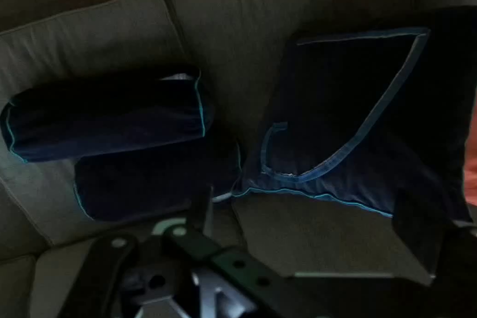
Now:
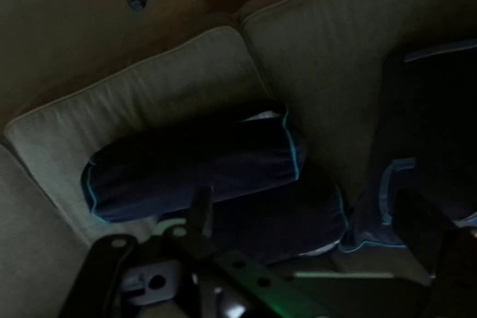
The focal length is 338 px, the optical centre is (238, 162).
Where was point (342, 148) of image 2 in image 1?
[247, 114]
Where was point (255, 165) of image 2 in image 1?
[168, 119]
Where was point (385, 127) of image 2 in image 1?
[275, 97]
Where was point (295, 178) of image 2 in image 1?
[202, 135]
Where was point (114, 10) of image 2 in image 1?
out of view
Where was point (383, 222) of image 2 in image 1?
[262, 171]
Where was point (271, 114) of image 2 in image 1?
[185, 76]
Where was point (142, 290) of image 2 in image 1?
on the gripper
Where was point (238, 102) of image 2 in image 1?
[158, 63]
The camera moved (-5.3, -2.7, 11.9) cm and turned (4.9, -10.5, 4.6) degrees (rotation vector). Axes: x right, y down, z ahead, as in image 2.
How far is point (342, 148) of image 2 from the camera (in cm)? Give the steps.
Match in image 1: (247, 114)
Lens distortion: small
Without the rotation = (247, 114) rotated by (-4.9, 10.5, -4.6) degrees = (307, 139)
Shift in x = 307 - 342 = -35 px
Pixels from centre = 307 - 238 = 69 px
Depth = (focal length * move right - pixels from centre * move ahead) / shift = (338 * (-5.3) - 69 * 11.9) / (-35) = (-1791.4 - 821.1) / (-35) = -2612.5 / (-35) = 74.6 cm
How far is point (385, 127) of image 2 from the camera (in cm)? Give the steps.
Match in image 1: (275, 97)
Lens distortion: small
Without the rotation = (275, 97) rotated by (-4.9, 10.5, -4.6) degrees = (334, 119)
Shift in x = 334 - 385 = -51 px
Pixels from centre = 334 - 238 = 96 px
Depth = (focal length * move right - pixels from centre * move ahead) / shift = (338 * (-5.3) - 96 * 11.9) / (-51) = (-1791.4 - 1142.4) / (-51) = -2933.8 / (-51) = 57.5 cm
